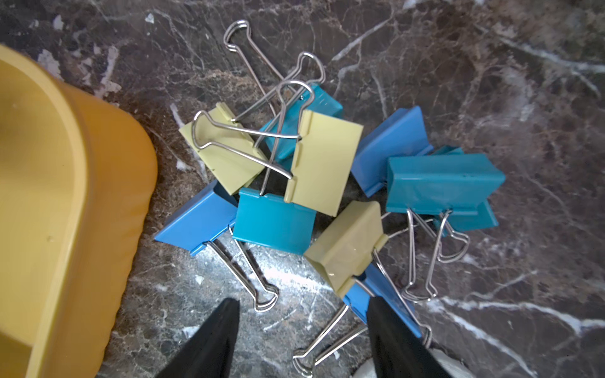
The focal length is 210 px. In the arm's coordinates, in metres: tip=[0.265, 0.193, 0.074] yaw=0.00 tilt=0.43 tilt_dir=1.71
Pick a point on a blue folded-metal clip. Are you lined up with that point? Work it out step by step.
Blue folded-metal clip: pixel (274, 223)
Going straight down, the gripper lands at: (306, 257)
Offset right in the image ≈ -0.021 m
Offset up in the image ≈ 0.028 m
Image right, in the arm's axes = (cos(yaw), sin(yaw)) = (cos(0.00), sin(0.00)) = (1.000, 0.000)
Image up, in the arm's axes = (-sin(yaw), cos(yaw)) = (0.000, 1.000)
Move = offset right * image right + offset up * image up = -0.021 * (1.000, 0.000) + 0.028 * (0.000, 1.000) = (-0.021, 0.028) m
Target = tip + move = (0.265, 0.193) + (-0.021, 0.028) = (0.244, 0.221) m
Length of the move = sqrt((-0.021)^2 + 0.028^2) = 0.035 m
Lined up (within 0.02 m)? 0.035 >= 0.02, so no
